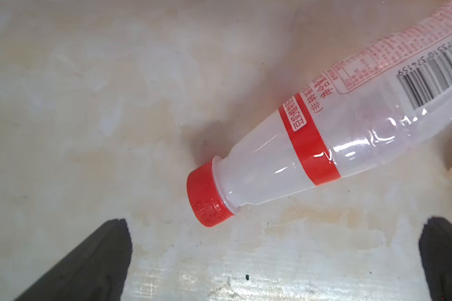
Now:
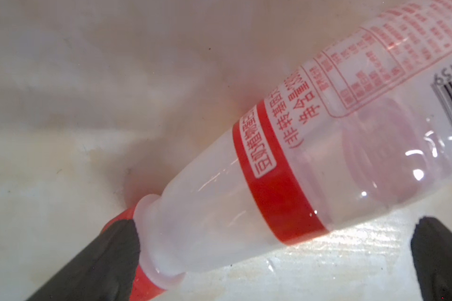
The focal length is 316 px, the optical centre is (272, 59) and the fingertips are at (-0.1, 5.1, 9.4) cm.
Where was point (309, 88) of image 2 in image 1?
[326, 79]
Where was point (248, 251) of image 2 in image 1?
[288, 188]
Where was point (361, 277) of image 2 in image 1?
[366, 247]
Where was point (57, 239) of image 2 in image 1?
[153, 185]
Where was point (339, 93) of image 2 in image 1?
[344, 81]
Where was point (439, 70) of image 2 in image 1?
[401, 68]
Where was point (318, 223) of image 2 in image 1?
[334, 167]
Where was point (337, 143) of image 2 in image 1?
[343, 110]
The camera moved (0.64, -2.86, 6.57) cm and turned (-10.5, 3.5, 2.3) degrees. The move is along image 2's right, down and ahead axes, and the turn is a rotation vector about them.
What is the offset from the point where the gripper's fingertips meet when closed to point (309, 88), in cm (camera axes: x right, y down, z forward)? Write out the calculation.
Match in image 1: (326, 79)
Lens distortion: small
Corrected for the turn = (326, 79) rotated by (10.5, -3.5, -2.3) degrees = (306, 19)
Shift in y = 19 - 88 = -69 px
Pixels from centre = 19 - 59 = -40 px
Depth = (focal length · move down - pixels from centre · move ahead) / shift = (316 · (-2.86) - (-40) · 6.57) / (-69) = (-903.76 - (-262.8)) / (-69) = -640.96 / (-69) = 9.3 cm
Right of the camera = (x - centre x) · depth / focal length = (309 - 272) · 9.3 / 316 = 1.1 cm
Down from the camera = (y - centre y) · depth / focal length = (88 - 59) · 9.3 / 316 = 0.9 cm
From the fingertips = (right, down, depth) - fingertips = (1.1, 0.9, 9.3) - (-0.1, 5.1, 9.4) = (1.2, -4.2, -0.1) cm
If I closed now, would that point be between the fingertips? no
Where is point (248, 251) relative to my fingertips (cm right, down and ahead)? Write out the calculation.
Match in image 1: (288, 188)
Lens distortion: small
Corrected for the turn = (288, 188) rotated by (10.5, -3.5, -2.3) degrees = (272, 124)
Shift in y = 124 - 251 = -127 px
Pixels from centre = 124 - 59 = 65 px
Depth = (focal length · move down - pixels from centre · move ahead) / shift = (316 · (-2.86) - 65 · 6.57) / (-127) = (-903.76 - 427.05) / (-127) = -1330.81 / (-127) = 10.5 cm
Right of the camera ≈ -0.8 cm
Down from the camera ≈ 6.0 cm
From the fingertips = (right, down, depth) - fingertips = (-0.8, 6.0, 10.5) - (-0.1, 5.1, 9.4) = (-0.7, 0.9, 1.1) cm
If I closed now, would that point be between the fingertips? maybe
